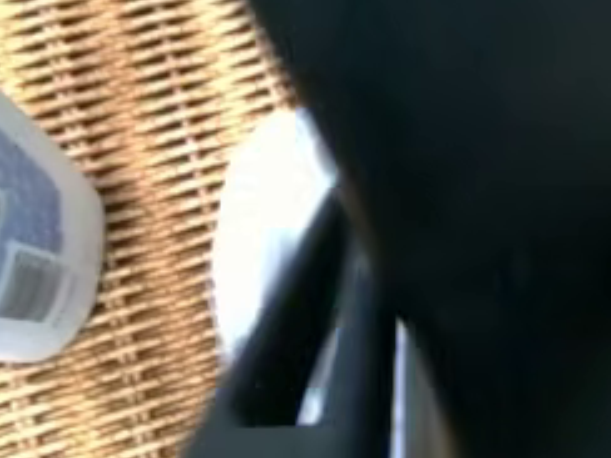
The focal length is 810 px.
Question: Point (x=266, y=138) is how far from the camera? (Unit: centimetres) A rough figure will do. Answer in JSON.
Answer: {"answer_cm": 23}

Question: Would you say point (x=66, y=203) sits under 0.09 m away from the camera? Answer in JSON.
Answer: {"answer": false}

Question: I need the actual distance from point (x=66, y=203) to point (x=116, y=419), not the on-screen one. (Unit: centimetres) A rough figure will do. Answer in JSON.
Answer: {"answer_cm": 6}

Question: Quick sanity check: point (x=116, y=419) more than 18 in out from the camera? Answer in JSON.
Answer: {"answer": false}

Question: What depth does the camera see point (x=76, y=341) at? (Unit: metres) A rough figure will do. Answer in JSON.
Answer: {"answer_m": 0.24}

